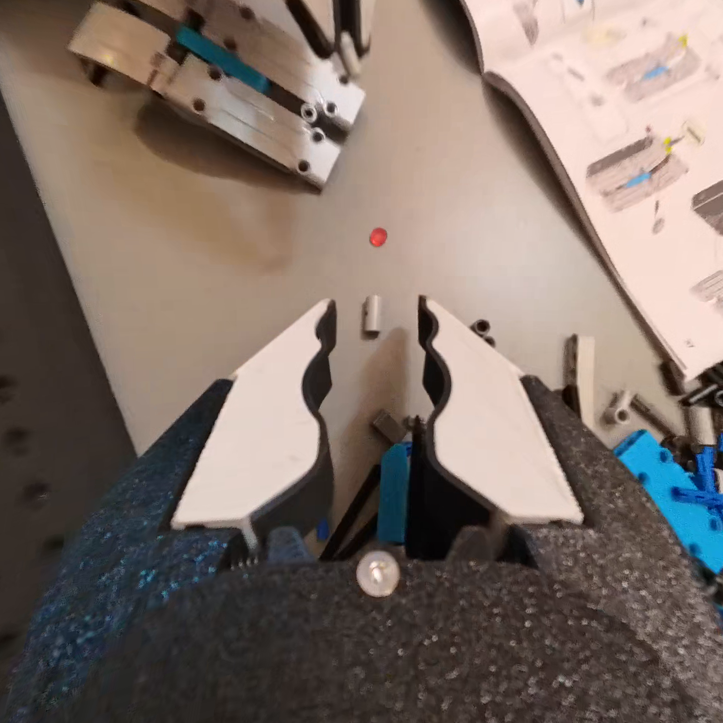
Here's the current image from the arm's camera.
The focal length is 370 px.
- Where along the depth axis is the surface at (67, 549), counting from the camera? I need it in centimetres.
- about 14.3 centimetres
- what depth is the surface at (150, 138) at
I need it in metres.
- about 0.183 metres
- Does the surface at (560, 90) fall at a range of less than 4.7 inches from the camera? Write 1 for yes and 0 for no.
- 0
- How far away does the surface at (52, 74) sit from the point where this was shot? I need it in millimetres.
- about 187 millimetres
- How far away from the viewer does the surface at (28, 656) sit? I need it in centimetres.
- about 5.2 centimetres
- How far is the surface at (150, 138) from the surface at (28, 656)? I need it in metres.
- about 0.207 metres
